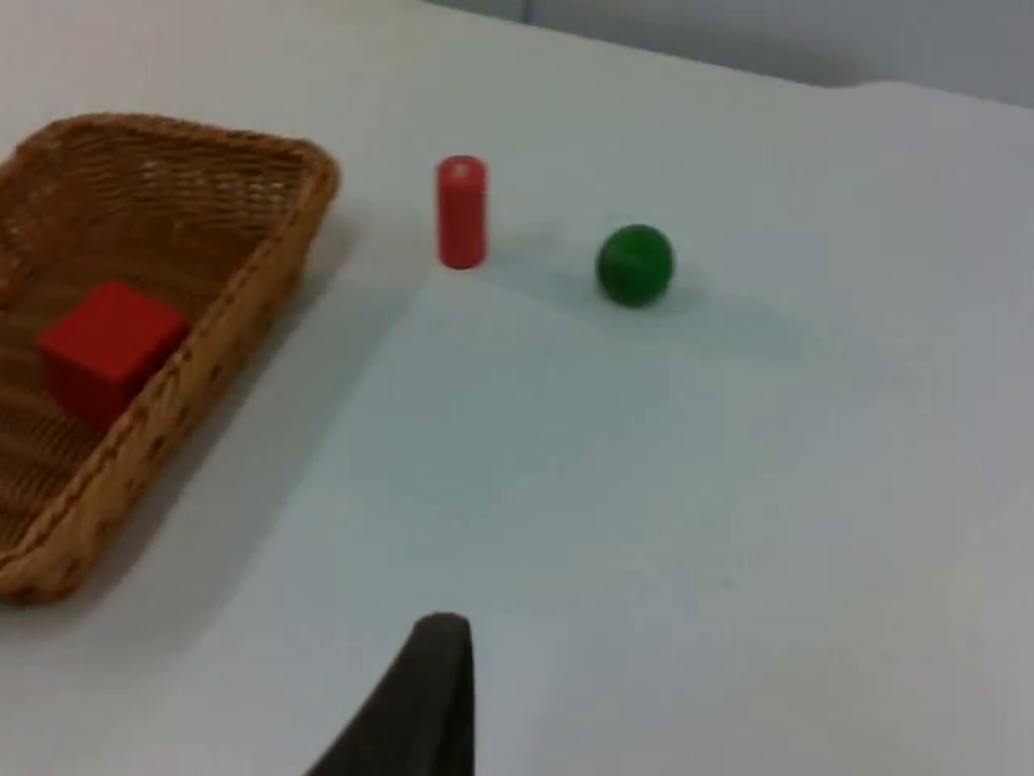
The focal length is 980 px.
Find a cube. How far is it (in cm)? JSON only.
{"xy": [112, 345], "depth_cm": 44.8}
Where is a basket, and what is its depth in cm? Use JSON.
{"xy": [176, 139], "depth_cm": 56.7}
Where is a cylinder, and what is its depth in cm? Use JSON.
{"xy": [461, 210], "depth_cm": 54.9}
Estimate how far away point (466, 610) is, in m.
0.429
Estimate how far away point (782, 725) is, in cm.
39.6
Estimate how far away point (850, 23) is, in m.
0.728
